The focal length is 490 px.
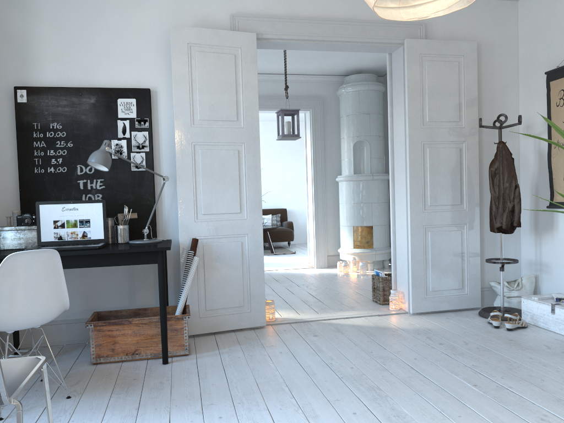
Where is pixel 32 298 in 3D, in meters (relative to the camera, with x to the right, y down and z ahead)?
(-1.26, 0.40, 2.47)

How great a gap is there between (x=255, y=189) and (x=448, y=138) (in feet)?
5.72

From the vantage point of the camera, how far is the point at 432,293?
13.9 feet

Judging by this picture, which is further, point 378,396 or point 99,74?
point 99,74

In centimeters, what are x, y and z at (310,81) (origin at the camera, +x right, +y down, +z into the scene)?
(42, -203, 711)

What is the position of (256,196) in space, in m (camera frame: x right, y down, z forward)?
(-0.20, -0.19, 3.88)

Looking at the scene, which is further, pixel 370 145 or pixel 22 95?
pixel 370 145

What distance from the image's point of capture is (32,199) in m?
3.56

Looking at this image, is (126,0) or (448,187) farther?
(448,187)

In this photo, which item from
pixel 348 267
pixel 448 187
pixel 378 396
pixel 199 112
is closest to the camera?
pixel 378 396

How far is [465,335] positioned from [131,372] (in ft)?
7.68

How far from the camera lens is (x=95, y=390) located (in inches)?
107

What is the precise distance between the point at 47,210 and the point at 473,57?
363cm

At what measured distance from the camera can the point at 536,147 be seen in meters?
4.24

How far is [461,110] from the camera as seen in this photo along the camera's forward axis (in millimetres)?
4232

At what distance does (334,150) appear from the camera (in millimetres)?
7247

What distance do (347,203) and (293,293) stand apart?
1970mm

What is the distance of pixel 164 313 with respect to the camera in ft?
10.2

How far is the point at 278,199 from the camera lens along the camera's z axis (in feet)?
36.6

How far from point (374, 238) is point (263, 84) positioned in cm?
269

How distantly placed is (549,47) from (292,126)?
2528 millimetres

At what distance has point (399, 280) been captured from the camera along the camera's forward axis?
14.6ft

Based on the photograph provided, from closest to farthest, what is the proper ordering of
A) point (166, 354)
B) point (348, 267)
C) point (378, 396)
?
point (378, 396), point (166, 354), point (348, 267)
